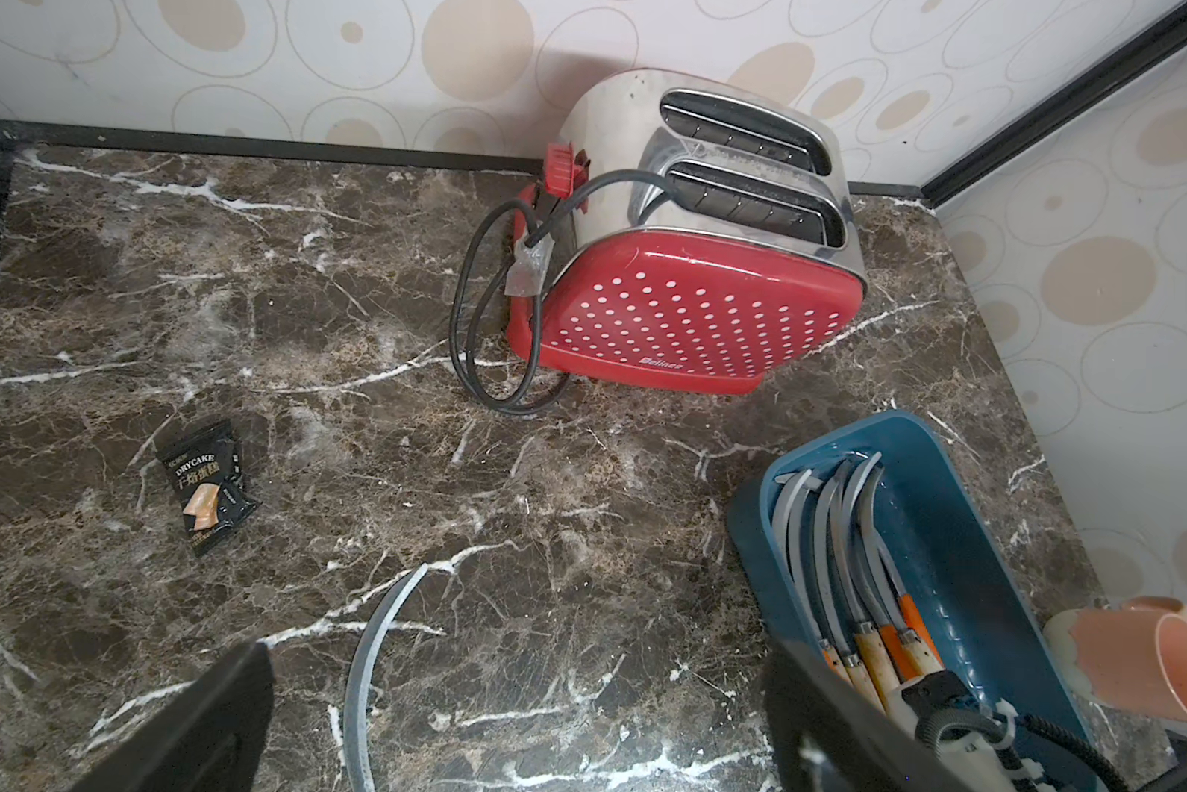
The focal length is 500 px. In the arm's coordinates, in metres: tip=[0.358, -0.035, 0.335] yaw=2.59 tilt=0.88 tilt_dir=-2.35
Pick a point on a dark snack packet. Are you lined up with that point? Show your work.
Dark snack packet: pixel (209, 485)
Where the gripper would land if lowered straight down: (406, 615)
Gap right in the image: about -0.147 m
Gap up in the image: about 0.083 m
Image right, in the arm's axes = (cos(yaw), sin(yaw)) = (cos(2.59), sin(2.59)) = (-0.852, 0.524)
Image up, in the arm's axes = (-sin(yaw), cos(yaw)) = (-0.524, -0.852)
Move = gap right * image right + gap up * image up = -0.147 * (-0.852, 0.524) + 0.083 * (-0.524, -0.852) = (0.082, -0.148) m
New position = tip + move = (0.358, -0.035) + (0.082, -0.148) = (0.440, -0.183) m
Length of the move = sqrt(0.082^2 + (-0.148)^2) = 0.169 m
Lined up (within 0.02 m)? 0.169 >= 0.02, so no
